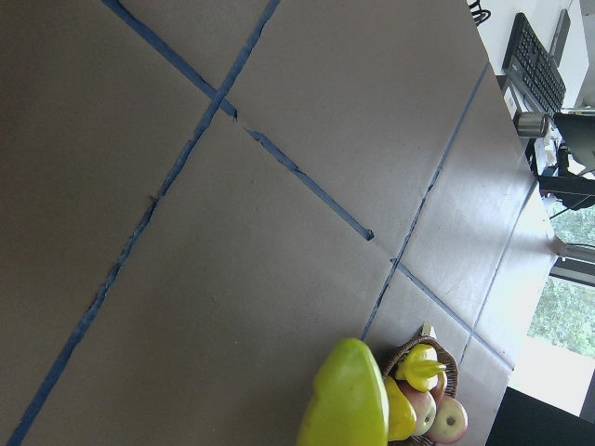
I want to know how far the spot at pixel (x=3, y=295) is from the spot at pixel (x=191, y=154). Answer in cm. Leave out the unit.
18
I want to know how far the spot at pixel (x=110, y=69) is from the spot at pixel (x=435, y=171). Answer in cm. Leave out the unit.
52
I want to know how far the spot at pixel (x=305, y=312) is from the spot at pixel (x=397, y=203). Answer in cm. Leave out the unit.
22
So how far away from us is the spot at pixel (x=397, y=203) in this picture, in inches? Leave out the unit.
25
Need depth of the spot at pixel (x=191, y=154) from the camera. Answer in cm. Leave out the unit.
39
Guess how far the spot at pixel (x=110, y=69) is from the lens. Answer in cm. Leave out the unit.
32
